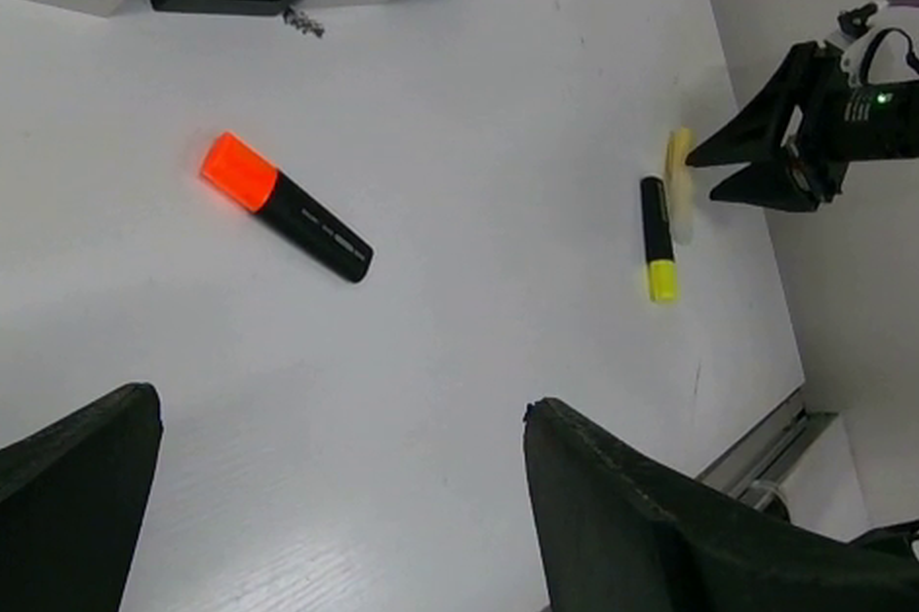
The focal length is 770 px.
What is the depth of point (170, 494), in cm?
34.1
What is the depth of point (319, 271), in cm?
41.1
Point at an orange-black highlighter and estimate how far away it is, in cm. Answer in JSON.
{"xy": [237, 168], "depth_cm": 36.8}
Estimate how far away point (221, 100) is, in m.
0.386
